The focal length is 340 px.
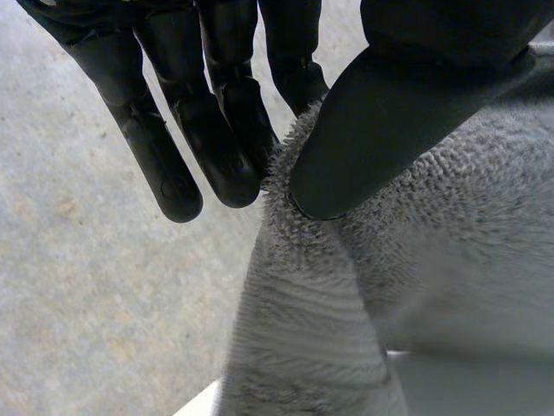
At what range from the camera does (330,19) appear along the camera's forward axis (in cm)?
78.9

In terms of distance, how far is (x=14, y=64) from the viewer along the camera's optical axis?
0.565 meters

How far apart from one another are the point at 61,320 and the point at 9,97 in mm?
378

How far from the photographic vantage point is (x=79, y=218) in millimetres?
582

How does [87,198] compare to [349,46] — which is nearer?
[87,198]

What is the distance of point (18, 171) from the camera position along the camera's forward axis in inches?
21.92

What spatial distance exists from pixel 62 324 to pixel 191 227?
265 mm

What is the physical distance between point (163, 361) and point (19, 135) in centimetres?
45.8

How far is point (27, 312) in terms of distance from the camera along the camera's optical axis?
0.548m

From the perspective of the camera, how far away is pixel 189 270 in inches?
25.13

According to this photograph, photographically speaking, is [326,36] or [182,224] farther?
[326,36]

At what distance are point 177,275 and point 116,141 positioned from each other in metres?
0.266

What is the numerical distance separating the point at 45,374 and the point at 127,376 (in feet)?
0.409

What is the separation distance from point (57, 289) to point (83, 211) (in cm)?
13.6

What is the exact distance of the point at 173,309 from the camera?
24.53 inches

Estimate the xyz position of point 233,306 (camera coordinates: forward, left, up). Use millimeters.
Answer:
(661, 85, -192)

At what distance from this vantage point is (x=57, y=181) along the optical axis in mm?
575

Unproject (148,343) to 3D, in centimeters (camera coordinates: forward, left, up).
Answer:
(60.4, 23.0, -24.2)

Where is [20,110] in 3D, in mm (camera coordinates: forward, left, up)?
(563, 426, 161)

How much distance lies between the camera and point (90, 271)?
582mm

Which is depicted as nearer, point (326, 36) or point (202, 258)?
point (202, 258)
